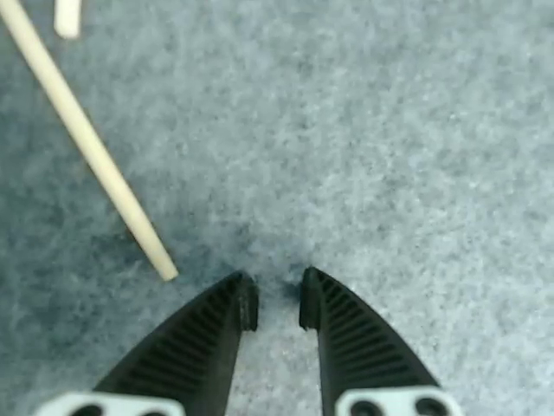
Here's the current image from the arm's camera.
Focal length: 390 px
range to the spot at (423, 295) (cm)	12.1
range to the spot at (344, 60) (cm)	11.2
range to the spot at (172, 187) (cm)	11.2
